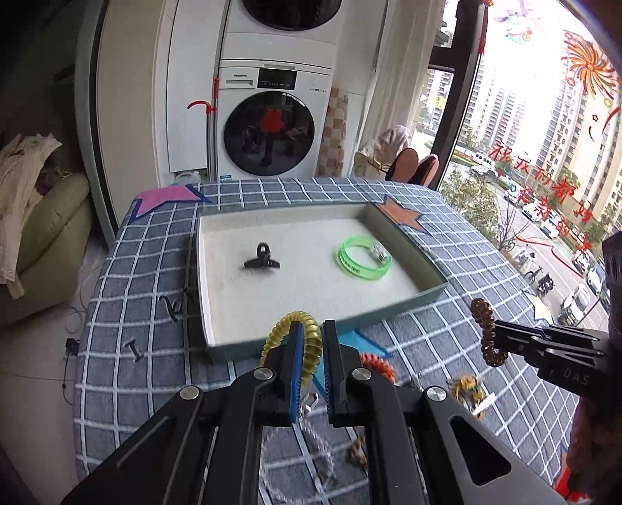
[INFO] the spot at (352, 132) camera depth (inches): 54
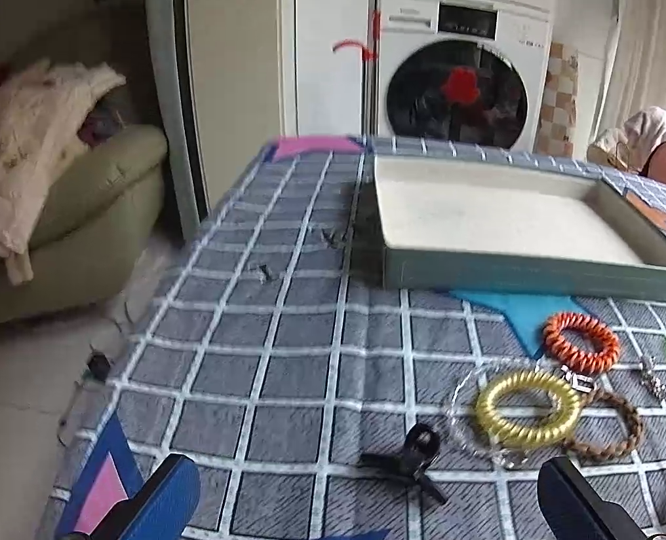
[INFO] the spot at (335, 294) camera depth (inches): 11
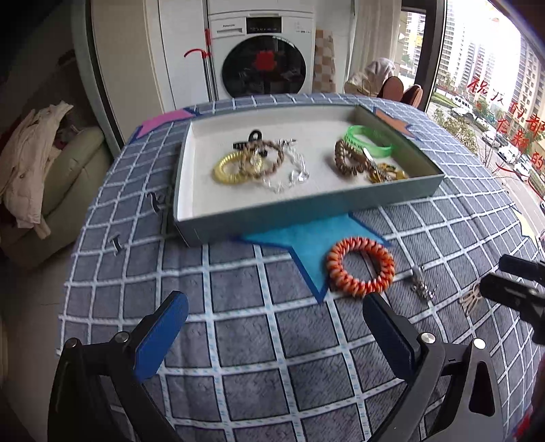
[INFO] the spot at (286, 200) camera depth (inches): 6
